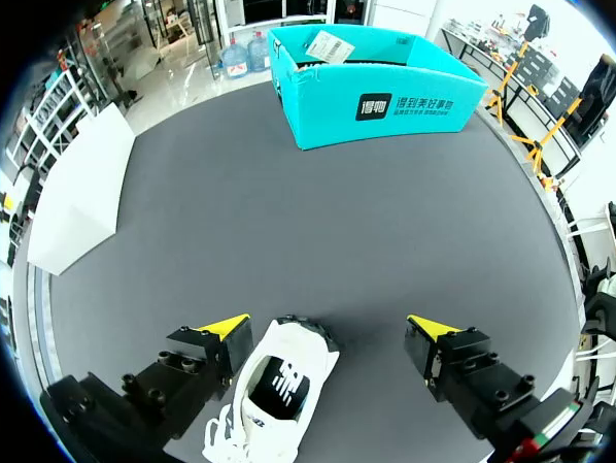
[INFO] depth of the spot at pixel (479, 152) (centimeters): 37
[INFO] the spot at pixel (478, 268) depth (centimeters): 27
[INFO] the spot at pixel (401, 112) to the spot at pixel (267, 310) depth separation (centimeters): 5
